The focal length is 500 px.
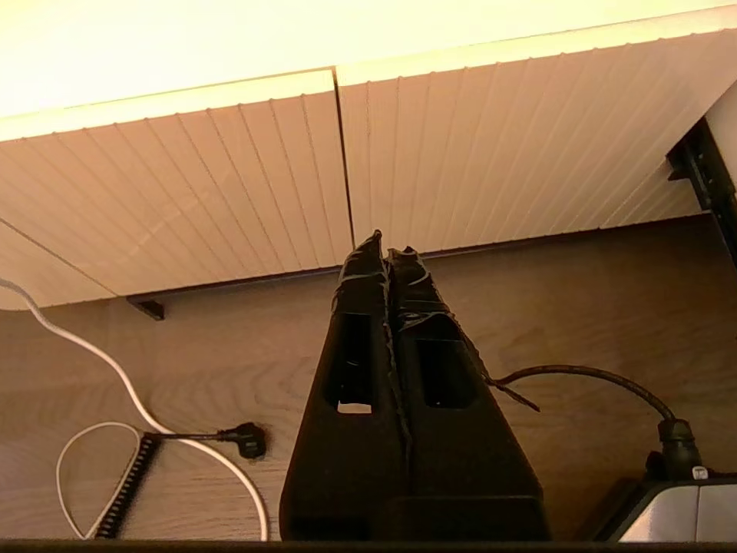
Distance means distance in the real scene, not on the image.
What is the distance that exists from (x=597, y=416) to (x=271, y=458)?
498 millimetres

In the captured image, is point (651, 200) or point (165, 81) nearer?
point (165, 81)

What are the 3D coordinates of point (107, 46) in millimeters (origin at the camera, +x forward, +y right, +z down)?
(336, -185, -163)

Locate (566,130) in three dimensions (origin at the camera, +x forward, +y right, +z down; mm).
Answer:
(424, 164, -122)

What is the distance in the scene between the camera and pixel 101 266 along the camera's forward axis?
0.525 m

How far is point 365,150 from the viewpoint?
40.3cm

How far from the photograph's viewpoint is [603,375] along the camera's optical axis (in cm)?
72.8

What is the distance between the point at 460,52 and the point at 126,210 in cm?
30.4

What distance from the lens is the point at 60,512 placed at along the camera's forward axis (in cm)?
73.4

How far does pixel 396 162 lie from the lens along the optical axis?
1.398ft

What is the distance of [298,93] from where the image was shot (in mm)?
331

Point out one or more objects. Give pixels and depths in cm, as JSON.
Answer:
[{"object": "closed ribbed fronts", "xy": [211, 176], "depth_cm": 39.8}]

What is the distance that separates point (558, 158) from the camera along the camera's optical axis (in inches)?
18.22

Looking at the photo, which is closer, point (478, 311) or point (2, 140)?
point (2, 140)

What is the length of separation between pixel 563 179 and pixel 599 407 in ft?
1.324

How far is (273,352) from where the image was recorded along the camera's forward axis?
0.825 meters

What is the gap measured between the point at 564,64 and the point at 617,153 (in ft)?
0.513

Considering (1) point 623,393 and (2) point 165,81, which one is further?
(1) point 623,393
